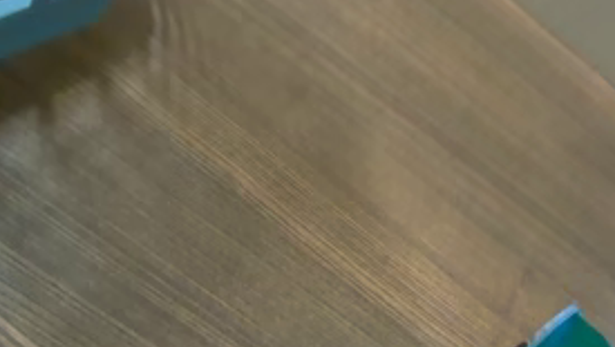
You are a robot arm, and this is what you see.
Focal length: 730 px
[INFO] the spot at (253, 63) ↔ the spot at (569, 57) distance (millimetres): 334
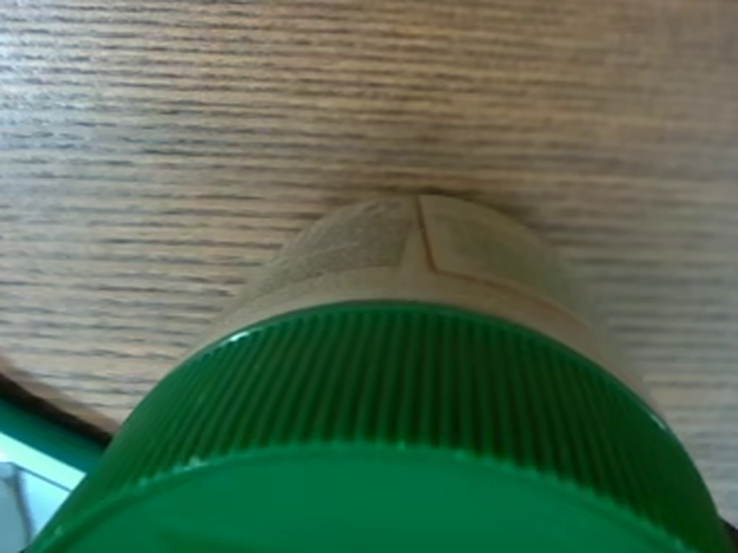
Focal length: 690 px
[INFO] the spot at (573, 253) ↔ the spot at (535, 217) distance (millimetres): 10
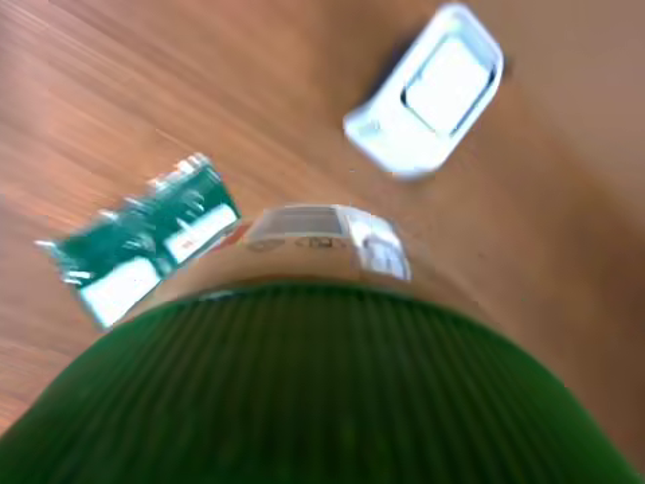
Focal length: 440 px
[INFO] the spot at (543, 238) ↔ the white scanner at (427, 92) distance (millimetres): 308
